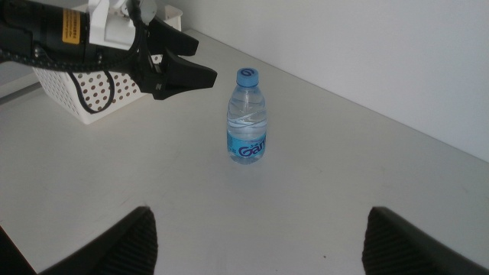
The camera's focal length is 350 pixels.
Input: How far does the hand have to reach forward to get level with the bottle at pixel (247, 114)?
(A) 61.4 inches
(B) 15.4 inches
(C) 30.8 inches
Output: B
